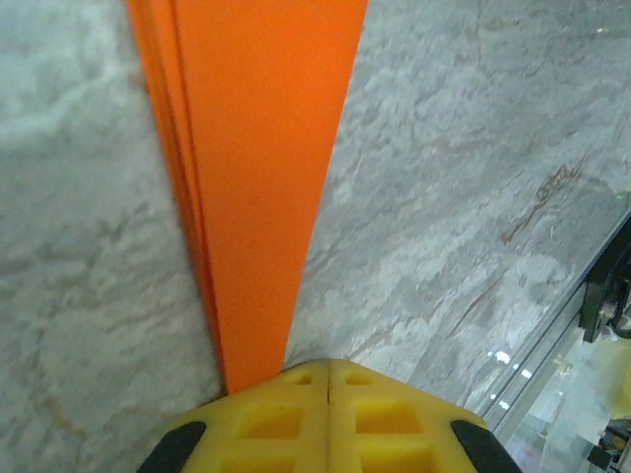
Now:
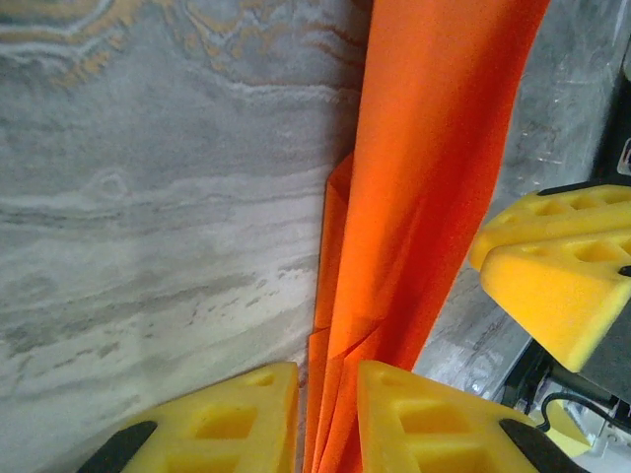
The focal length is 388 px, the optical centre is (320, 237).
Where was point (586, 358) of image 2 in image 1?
out of view
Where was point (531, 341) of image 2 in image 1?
[620, 228]
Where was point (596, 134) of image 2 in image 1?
out of view
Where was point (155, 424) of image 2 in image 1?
on the gripper
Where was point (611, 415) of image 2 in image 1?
out of view
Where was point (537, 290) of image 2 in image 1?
out of view
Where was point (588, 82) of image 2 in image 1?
out of view
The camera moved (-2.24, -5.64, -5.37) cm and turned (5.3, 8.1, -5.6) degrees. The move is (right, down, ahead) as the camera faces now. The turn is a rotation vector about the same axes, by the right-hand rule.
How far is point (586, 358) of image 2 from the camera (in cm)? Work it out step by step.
In image 1: out of view, so can't triangulate
Depth by eye ~ 11.3 cm
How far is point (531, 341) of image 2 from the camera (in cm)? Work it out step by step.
In image 1: (620, 228)
Lens distortion: small
Without the rotation = (620, 228) rotated by (-5.3, -8.1, 5.6) degrees = (540, 287)
Shift in y = 287 - 341 = -54 px
Pixels from centre = 287 - 237 = 50 px
Depth = (focal length * move down - pixels from centre * move ahead) / shift = (388 * (-5.64) - 50 * (-5.37)) / (-54) = (-2188.32 - (-268.5)) / (-54) = -1919.82 / (-54) = 35.6 cm
